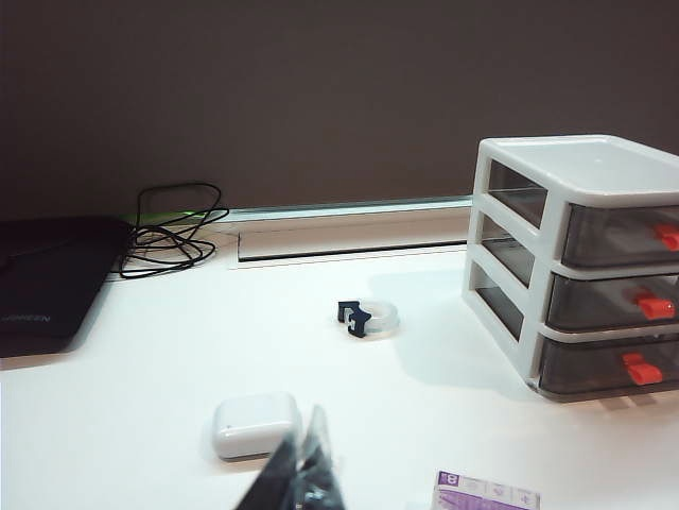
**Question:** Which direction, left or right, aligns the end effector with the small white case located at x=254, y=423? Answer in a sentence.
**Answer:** With respect to the fingers, the small white case located at x=254, y=423 is located on the left.

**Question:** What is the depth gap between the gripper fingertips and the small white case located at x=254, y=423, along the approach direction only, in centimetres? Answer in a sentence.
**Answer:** To be level with the small white case located at x=254, y=423, the gripper must still advance 14.8 centimetres.

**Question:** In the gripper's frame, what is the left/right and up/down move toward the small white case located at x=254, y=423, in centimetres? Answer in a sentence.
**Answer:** It's 5.1 centimetres to the left and 15.8 centimetres down in the gripper's frame.

